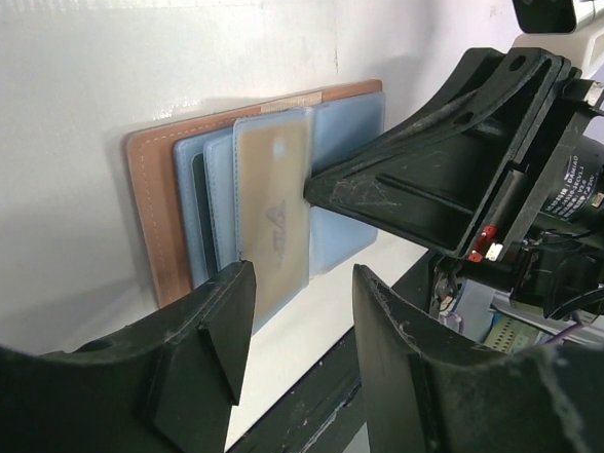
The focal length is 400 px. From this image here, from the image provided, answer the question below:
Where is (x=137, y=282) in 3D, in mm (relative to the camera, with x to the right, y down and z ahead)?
(-60, 21, 148)

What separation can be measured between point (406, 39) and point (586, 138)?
4.61 inches

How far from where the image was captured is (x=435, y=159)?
0.631ft

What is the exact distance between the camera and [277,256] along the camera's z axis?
19.6 cm

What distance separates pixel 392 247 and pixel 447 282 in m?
0.162

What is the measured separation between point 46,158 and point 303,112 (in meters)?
0.105

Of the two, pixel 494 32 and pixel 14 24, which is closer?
pixel 14 24

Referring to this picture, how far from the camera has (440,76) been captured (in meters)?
0.298

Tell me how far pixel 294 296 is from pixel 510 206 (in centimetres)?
11.9

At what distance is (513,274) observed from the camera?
42.4cm

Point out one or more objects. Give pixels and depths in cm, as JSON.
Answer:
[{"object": "tan credit card", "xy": [274, 206], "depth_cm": 18.3}]

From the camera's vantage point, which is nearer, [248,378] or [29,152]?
[29,152]

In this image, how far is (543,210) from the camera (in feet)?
0.675

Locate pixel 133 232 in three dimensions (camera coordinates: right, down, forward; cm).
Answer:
(-5.9, 0.2, 14.1)

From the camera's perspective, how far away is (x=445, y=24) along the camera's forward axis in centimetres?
28.1

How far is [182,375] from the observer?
71 mm

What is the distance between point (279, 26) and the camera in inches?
6.51

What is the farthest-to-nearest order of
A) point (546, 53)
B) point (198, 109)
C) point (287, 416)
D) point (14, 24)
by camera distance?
1. point (287, 416)
2. point (546, 53)
3. point (198, 109)
4. point (14, 24)
